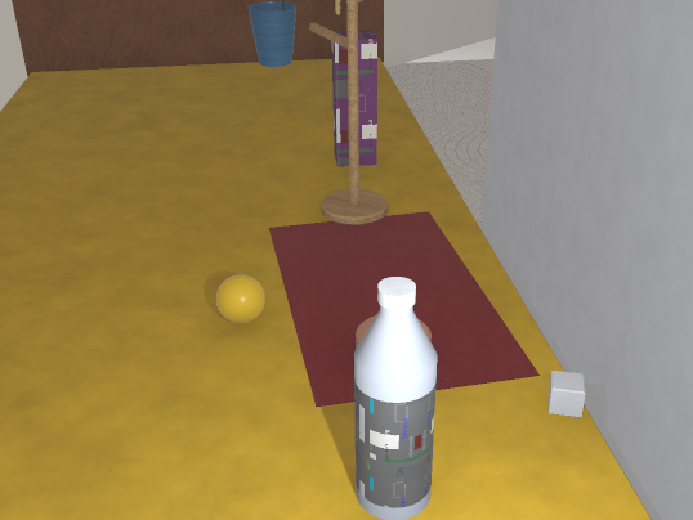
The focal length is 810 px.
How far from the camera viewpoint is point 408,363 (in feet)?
2.097

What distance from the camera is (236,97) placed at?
179.4 centimetres

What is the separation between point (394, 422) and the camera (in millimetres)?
659

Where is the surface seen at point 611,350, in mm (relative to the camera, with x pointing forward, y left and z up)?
(1516, -496, -170)

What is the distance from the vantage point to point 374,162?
143.4cm

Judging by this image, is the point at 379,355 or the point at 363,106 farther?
the point at 363,106

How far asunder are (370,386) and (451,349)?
11.93 inches

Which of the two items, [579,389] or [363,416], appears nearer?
[363,416]

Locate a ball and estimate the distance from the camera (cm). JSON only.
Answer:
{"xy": [240, 299], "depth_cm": 95.8}

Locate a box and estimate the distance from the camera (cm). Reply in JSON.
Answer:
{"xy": [365, 99], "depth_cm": 137.7}

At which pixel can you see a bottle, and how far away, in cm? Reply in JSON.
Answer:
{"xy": [394, 407], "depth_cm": 65.1}

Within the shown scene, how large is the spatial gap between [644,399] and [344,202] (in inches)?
24.62

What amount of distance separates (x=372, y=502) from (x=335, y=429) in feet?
0.400

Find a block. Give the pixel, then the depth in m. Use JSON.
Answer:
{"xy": [566, 394], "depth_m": 0.818}

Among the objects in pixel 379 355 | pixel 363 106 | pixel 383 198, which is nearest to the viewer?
pixel 379 355

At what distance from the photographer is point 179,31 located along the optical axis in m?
1.988

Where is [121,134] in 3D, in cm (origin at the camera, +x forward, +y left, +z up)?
(159.3, 44.0, 24.6)

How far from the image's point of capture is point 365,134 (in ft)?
4.615

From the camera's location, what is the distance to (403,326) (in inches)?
25.08

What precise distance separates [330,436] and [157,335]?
0.280 metres

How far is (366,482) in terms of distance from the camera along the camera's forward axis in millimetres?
704
